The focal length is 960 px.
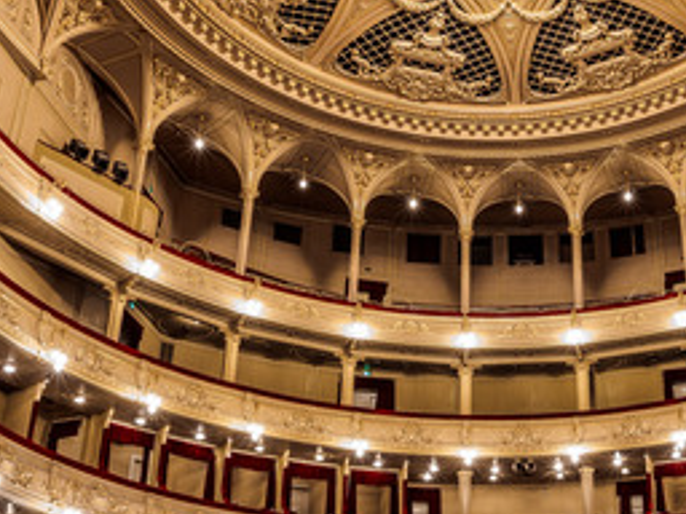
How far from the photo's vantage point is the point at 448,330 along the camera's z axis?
2846 centimetres

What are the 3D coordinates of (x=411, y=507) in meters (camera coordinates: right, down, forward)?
(2.04, 7.20, 27.13)

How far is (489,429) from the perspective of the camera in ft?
86.4

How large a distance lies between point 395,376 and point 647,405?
328 inches

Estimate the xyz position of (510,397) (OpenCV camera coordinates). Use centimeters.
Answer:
(536, 446, 2963)

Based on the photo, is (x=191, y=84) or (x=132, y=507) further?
(x=191, y=84)

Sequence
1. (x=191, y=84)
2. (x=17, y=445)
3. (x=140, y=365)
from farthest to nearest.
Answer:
(x=191, y=84)
(x=140, y=365)
(x=17, y=445)

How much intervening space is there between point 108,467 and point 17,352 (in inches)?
172

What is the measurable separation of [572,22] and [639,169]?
17.2 feet

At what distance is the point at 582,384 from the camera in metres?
27.3

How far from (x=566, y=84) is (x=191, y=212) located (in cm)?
1246

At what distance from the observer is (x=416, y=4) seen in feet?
90.5

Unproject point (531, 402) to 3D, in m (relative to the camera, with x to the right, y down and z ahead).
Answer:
(6.00, 4.60, 29.34)

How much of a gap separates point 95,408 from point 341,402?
699 centimetres

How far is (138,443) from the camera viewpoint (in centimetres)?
2401

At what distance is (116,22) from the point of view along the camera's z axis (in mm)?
26233

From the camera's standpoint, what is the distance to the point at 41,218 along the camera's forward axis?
2298 centimetres

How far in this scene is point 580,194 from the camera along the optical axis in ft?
98.2

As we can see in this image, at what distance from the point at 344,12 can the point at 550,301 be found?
1148 centimetres

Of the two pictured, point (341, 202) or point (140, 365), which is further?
point (341, 202)

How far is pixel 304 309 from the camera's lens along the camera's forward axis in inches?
1103

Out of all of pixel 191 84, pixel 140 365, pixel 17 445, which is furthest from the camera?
pixel 191 84

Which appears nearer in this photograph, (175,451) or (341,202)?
(175,451)
